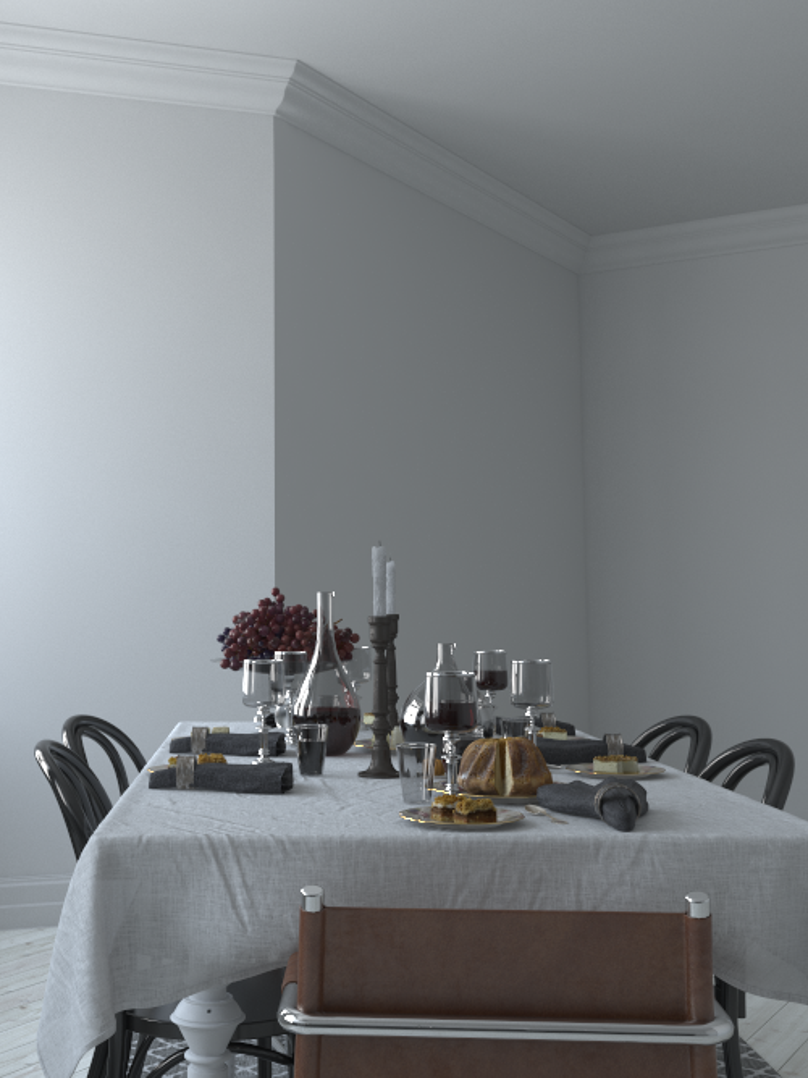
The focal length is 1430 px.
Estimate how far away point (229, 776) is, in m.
2.45
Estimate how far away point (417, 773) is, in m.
2.29
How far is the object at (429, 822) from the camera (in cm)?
210.9
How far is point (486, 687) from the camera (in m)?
3.33
